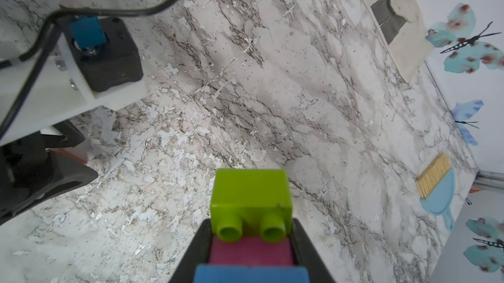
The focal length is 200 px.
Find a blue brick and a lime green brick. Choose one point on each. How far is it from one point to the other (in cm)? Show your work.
Blue brick: pixel (220, 281), depth ≈ 5.5 cm
Lime green brick: pixel (250, 207), depth ≈ 7.2 cm
Difference in the image plane ≈ 1.5 cm
Depth difference = 7.2 - 5.5 = 1.7 cm
Straight-line distance = sqrt(difference in the image plane^2 + depth difference^2) = sqrt(1.5^2 + 1.7^2) = 2.3 cm
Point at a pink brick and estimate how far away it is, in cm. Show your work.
Pixel: (250, 251)
Edge pixels: (210, 250), (292, 252)
Apparent span = sqrt((292 - 210)^2 + (252 - 250)^2) = 82 px
Real span ≈ 2.9 cm
Distance = focal length * real span / apparent span = 200 * 2.9 / 82 = 7.1 cm
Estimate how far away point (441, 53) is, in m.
0.444
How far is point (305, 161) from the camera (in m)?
0.324
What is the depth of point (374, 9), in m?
0.386
